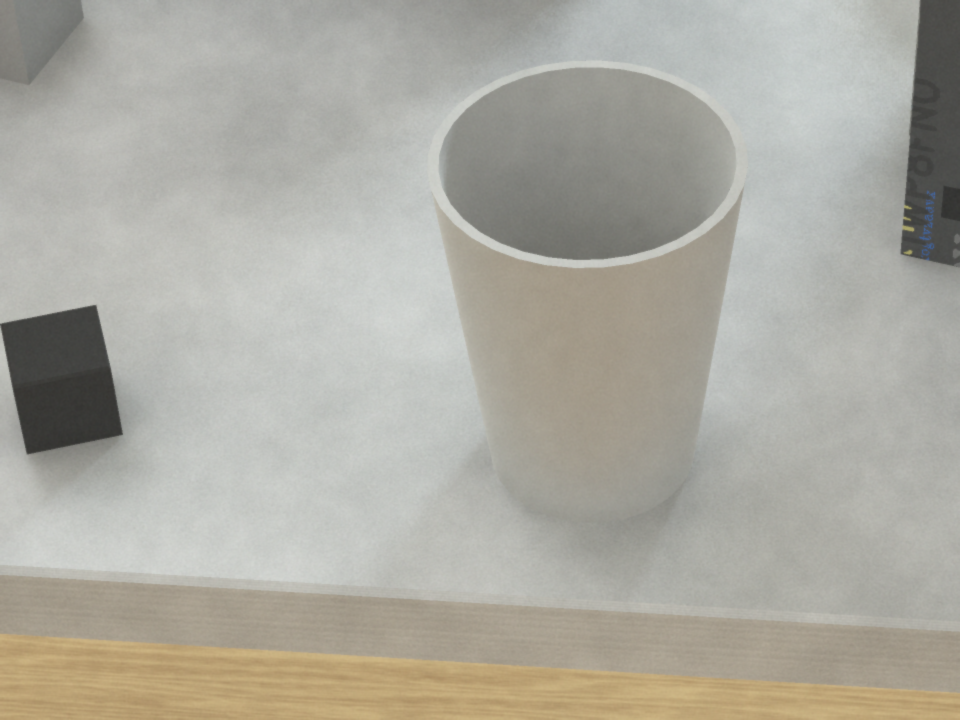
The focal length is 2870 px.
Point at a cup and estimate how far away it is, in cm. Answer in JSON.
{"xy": [589, 330], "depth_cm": 75.0}
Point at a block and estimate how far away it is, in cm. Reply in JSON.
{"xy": [61, 379], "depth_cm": 82.7}
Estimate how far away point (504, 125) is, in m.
0.793
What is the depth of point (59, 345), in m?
0.836
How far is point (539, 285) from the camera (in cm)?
73.9
